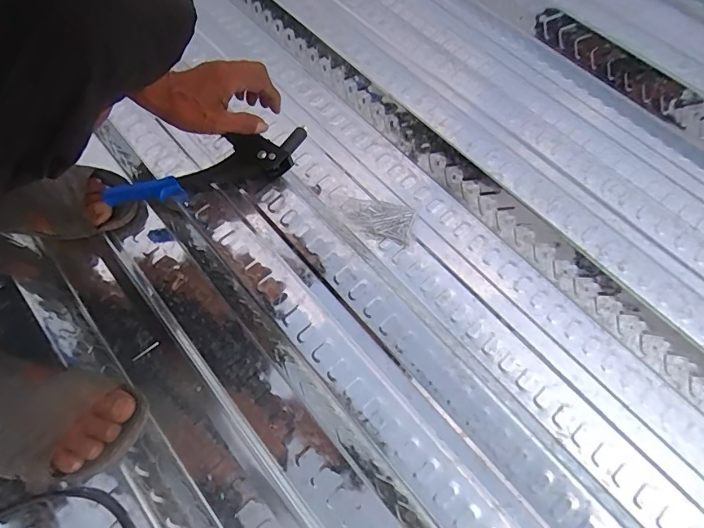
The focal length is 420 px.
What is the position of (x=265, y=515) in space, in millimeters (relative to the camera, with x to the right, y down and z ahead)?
(-91, 267, 457)

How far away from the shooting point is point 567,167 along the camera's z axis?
1.804 ft

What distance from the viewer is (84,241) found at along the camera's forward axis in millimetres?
603

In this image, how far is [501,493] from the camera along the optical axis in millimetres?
410

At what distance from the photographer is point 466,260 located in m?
0.56

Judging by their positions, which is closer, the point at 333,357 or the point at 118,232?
the point at 333,357

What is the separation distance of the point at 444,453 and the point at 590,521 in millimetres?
142

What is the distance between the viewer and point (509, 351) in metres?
0.51

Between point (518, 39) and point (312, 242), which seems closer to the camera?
point (312, 242)

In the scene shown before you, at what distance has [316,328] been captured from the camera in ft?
1.57

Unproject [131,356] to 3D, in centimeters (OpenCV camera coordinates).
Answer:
(-27.3, 11.5, 53.3)

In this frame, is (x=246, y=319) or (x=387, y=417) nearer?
(x=387, y=417)

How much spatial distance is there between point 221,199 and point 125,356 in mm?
228

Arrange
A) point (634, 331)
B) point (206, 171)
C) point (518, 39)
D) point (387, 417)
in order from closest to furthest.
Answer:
point (387, 417) → point (634, 331) → point (206, 171) → point (518, 39)

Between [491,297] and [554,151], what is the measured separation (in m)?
0.22

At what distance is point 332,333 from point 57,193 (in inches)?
16.20

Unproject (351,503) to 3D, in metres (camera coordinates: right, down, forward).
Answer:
(0.000, 0.253, 0.453)

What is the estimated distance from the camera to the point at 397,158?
24.59 inches

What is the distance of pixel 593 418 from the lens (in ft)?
1.55

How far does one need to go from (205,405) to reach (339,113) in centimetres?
46.0

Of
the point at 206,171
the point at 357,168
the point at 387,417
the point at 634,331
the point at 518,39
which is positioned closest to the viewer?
the point at 387,417

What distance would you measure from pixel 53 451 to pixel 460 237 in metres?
0.51

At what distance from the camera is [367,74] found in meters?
0.64
